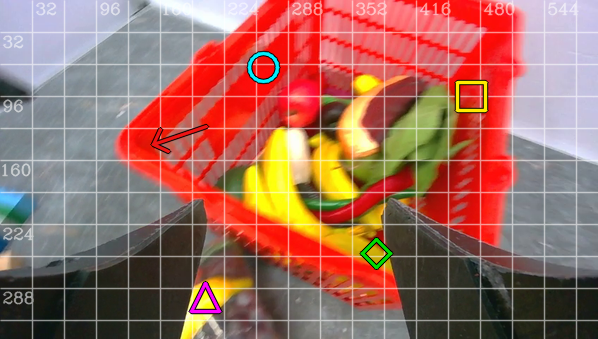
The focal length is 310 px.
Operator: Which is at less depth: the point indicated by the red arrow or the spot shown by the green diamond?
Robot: point indicated by the red arrow
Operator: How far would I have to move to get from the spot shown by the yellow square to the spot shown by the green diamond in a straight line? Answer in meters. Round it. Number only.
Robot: 0.26
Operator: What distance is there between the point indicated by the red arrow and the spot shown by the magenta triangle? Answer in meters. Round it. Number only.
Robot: 0.16
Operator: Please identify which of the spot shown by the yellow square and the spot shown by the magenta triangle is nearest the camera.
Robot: spot shown by the magenta triangle
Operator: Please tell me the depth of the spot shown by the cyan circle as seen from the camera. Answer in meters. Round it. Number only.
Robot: 0.43
